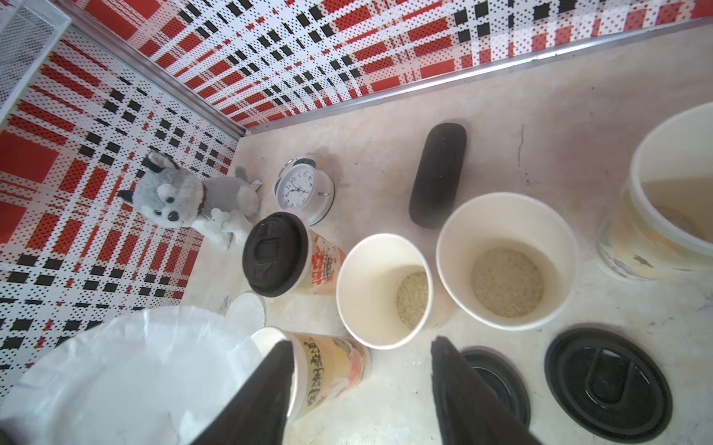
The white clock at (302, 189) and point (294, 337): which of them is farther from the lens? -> the white clock at (302, 189)
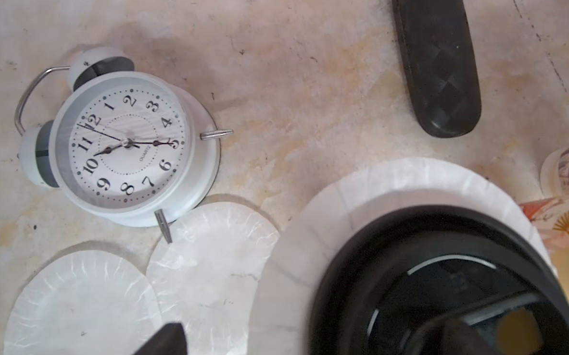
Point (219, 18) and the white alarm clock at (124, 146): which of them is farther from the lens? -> point (219, 18)
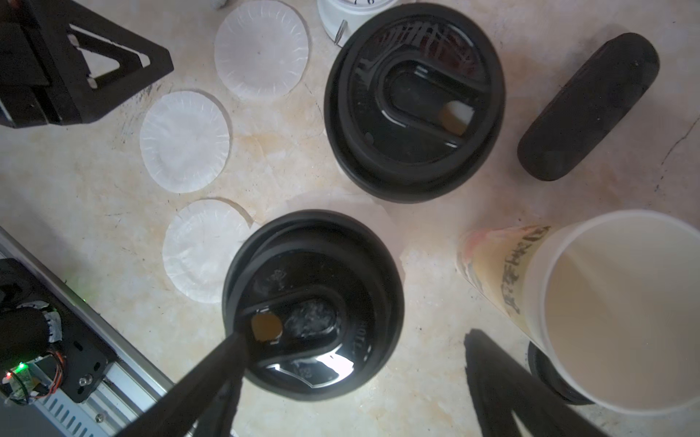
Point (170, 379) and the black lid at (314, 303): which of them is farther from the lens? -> point (170, 379)
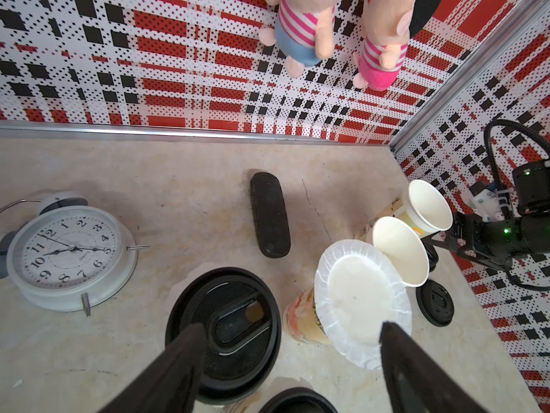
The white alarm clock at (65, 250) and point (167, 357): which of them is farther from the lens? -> the white alarm clock at (65, 250)
